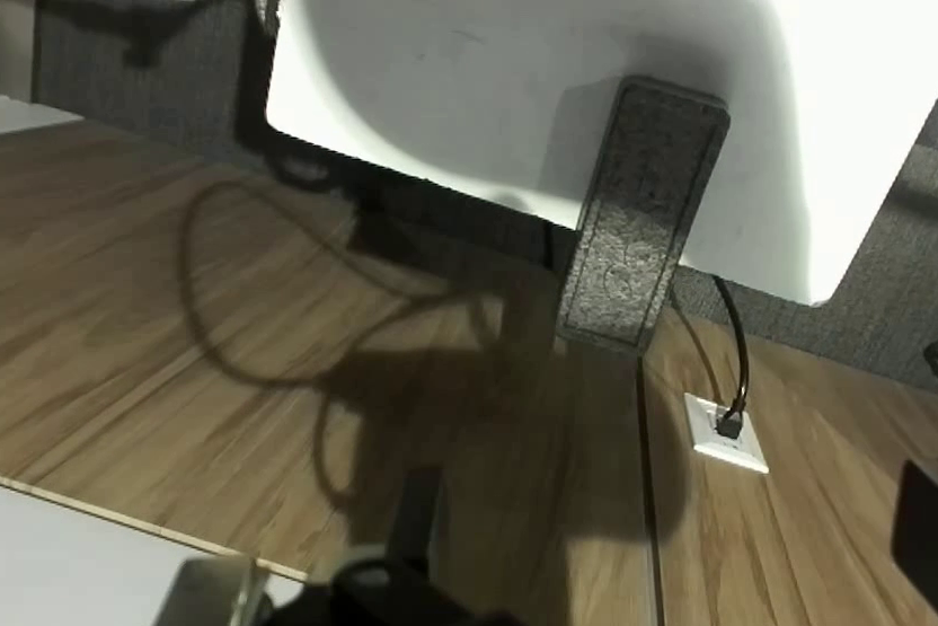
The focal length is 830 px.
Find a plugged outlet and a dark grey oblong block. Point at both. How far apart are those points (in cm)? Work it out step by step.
Plugged outlet: pixel (736, 449), depth: about 91.2 cm
Dark grey oblong block: pixel (671, 120), depth: about 38.0 cm
Difference in the image plane: about 24.3 cm
Depth difference = 91.2 - 38.0 = 53.2 cm
Straight-line distance = sqrt(difference in the image plane^2 + depth difference^2) = sqrt(24.3^2 + 53.2^2) = 58.5 cm
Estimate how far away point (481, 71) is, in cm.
39.0
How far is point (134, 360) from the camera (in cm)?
70.6
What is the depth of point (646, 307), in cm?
41.9
